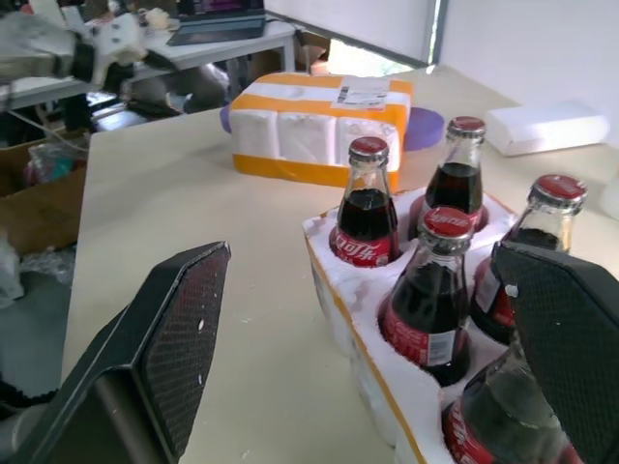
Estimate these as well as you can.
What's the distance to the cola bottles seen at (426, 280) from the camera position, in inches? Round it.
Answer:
9
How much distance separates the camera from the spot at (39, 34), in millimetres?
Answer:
391
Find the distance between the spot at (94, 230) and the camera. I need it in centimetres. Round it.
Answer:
50
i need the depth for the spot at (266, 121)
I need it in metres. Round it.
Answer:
0.51
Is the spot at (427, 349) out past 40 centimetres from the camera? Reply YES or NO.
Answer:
NO
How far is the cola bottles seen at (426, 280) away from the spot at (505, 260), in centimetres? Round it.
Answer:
12
